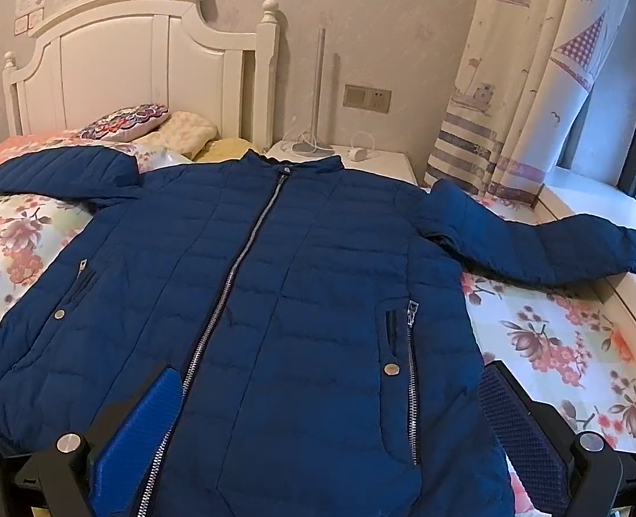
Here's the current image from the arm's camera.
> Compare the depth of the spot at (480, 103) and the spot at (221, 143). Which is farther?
The spot at (221, 143).
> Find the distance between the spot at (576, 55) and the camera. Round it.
0.44 m.
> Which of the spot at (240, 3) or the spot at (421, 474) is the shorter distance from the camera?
The spot at (421, 474).
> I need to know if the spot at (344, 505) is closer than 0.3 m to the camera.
Yes.
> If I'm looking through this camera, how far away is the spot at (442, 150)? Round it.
1.03 m.
